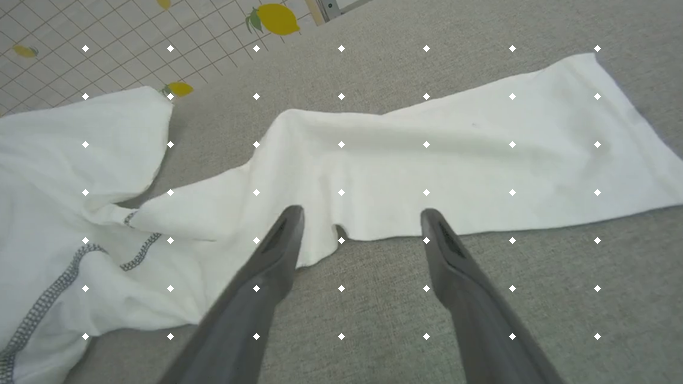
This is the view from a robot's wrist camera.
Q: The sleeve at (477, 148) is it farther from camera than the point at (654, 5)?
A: Nope.
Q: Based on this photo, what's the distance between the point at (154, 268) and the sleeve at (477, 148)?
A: Roughly 21.4 centimeters.
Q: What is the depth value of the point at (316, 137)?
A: Roughly 19.0 centimeters.
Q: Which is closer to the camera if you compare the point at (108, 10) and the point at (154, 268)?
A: The point at (154, 268).
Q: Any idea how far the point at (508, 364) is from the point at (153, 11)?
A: Roughly 88.5 centimeters.
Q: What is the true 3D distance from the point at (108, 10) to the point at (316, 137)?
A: Roughly 77.5 centimeters.
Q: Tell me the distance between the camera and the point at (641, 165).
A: Roughly 13.5 centimeters.
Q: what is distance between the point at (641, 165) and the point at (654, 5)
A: Roughly 15.4 centimeters.
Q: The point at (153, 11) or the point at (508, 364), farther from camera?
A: The point at (153, 11).
